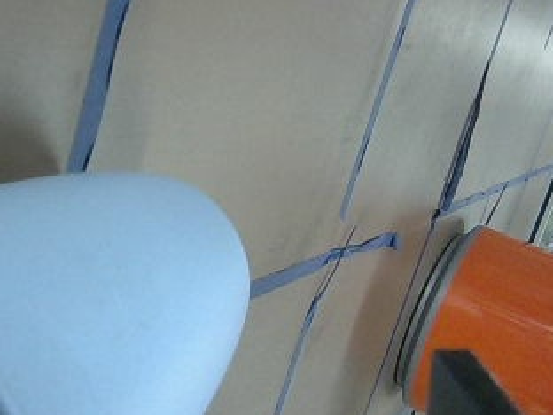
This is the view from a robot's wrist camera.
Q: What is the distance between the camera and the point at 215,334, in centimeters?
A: 18.7 cm
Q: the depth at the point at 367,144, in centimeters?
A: 45.6 cm
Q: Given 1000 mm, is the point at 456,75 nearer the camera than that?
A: yes
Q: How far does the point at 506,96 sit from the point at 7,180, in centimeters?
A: 61.5 cm
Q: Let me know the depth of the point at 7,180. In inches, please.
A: 8.1 in
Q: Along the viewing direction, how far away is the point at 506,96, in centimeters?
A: 75.2 cm
